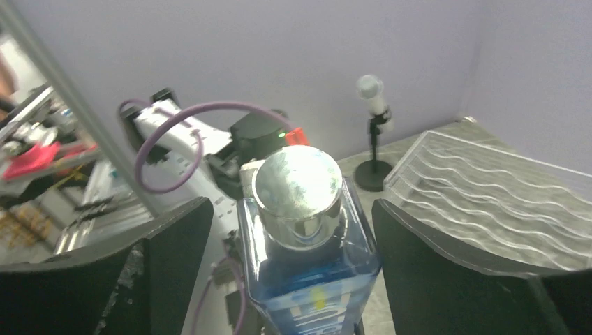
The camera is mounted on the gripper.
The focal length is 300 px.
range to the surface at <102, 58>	0.620 metres
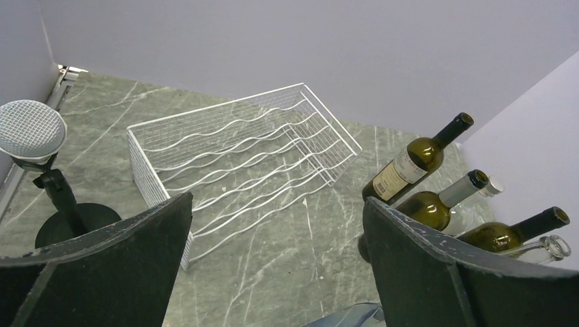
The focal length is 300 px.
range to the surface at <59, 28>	0.584 metres
